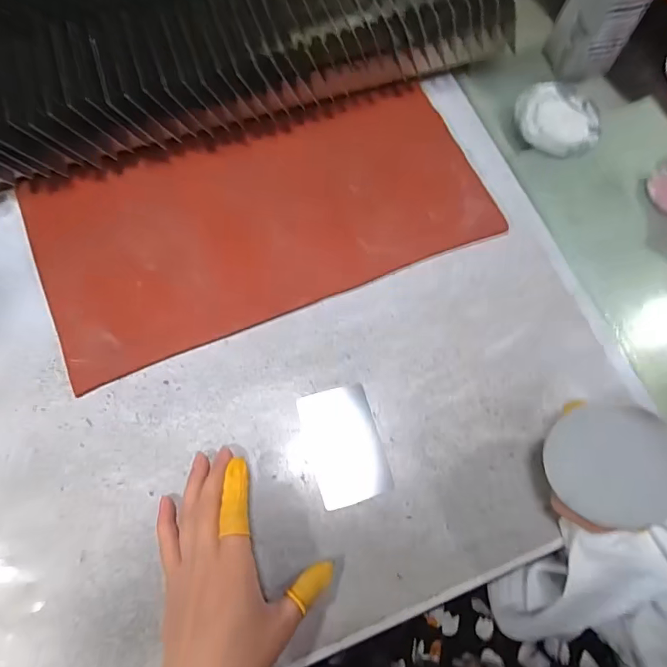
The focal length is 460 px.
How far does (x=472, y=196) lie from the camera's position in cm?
41.6

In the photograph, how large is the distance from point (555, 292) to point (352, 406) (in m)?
0.20

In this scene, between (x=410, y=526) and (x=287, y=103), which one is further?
(x=287, y=103)

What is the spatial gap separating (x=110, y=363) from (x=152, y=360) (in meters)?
0.03

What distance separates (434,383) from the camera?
364 millimetres

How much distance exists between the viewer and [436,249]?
15.74 inches

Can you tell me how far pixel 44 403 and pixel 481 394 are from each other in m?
0.34

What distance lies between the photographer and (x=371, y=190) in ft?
1.35

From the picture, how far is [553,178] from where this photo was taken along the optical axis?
43.9 cm

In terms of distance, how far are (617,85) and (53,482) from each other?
0.65 metres

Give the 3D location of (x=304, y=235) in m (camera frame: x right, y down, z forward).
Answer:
(-0.025, -0.084, 0.400)

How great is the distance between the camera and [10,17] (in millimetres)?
358

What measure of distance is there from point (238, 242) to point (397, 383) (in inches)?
7.05

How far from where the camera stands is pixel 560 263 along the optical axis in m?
0.41

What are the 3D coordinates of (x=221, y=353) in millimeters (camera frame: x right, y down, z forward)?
(-91, 17, 369)

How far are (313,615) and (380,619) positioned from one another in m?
0.05

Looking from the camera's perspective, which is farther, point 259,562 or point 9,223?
point 9,223

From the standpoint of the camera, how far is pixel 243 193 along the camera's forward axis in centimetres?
40.3

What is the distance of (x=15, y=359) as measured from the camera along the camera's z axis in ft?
1.19

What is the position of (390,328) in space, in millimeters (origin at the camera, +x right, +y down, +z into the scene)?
(47, -3, 379)

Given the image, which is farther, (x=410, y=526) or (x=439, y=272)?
(x=439, y=272)
